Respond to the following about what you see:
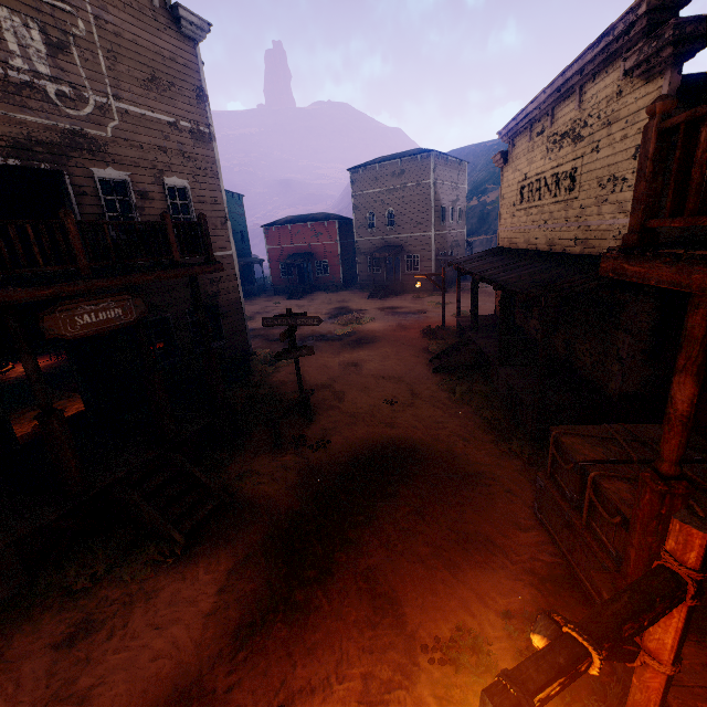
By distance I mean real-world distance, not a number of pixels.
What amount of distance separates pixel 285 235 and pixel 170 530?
33.5 metres

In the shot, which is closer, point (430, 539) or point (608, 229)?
point (430, 539)

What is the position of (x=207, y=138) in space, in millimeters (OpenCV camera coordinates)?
(-4978, -7308, 12023)

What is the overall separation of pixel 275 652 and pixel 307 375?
10.3 m

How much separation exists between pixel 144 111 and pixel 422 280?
24.5 meters

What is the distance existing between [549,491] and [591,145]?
851 cm

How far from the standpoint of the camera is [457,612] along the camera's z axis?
16.4 feet

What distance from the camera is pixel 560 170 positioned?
1046 centimetres

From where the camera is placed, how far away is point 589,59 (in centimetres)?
826

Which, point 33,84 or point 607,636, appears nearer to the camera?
point 607,636

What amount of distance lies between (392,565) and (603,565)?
2.98 metres

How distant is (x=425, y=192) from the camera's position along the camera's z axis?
29.0 metres

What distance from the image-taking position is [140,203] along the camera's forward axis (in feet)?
33.2

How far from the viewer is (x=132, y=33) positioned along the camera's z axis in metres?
9.62

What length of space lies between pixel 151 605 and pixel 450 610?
14.9 ft

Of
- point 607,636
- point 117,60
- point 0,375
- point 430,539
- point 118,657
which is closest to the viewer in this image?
point 607,636

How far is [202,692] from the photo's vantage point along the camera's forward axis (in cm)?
435

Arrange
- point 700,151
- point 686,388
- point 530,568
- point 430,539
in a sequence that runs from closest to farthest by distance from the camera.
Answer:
point 700,151
point 686,388
point 530,568
point 430,539

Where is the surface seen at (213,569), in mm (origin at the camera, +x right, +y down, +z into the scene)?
(-2377, 3673, 6012)

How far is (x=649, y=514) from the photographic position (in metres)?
3.58

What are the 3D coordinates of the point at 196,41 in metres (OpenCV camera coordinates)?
(-5.07, -10.05, 11.38)

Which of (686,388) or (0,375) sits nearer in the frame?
(686,388)

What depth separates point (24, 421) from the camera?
32.5ft
